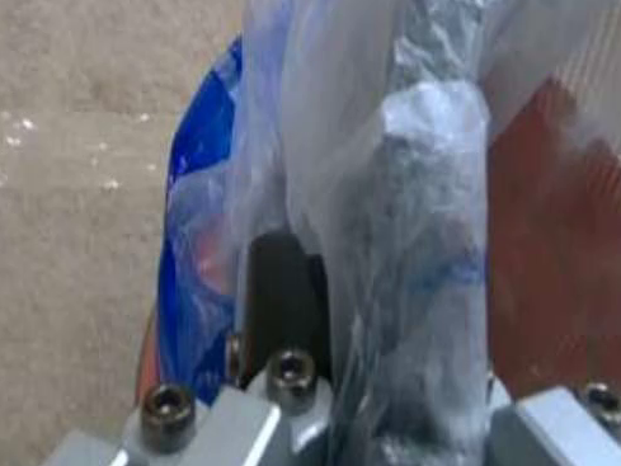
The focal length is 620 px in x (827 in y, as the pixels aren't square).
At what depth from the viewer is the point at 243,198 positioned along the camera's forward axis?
0.159 metres

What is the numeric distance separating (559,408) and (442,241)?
23 mm

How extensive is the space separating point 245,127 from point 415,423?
92 millimetres

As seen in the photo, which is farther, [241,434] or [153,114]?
[153,114]

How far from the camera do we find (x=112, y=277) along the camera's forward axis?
401 millimetres

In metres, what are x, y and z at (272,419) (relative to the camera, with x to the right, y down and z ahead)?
(-0.005, 0.019, 0.084)

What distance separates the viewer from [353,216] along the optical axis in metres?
0.094

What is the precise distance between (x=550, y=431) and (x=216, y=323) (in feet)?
0.311

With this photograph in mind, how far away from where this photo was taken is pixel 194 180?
18.1 cm

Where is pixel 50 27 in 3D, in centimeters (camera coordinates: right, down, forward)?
(-18.2, -10.8, 42.8)

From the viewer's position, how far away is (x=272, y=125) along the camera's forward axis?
147 mm

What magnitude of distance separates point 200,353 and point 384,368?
0.081 metres

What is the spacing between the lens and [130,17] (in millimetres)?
454

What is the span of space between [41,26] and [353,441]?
1.338 ft

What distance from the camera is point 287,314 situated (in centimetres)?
11.0

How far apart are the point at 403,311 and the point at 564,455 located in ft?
0.080

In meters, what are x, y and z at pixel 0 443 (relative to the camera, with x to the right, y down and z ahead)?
(-0.178, 0.091, 0.352)

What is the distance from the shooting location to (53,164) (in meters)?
0.405

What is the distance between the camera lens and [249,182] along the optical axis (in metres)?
0.156
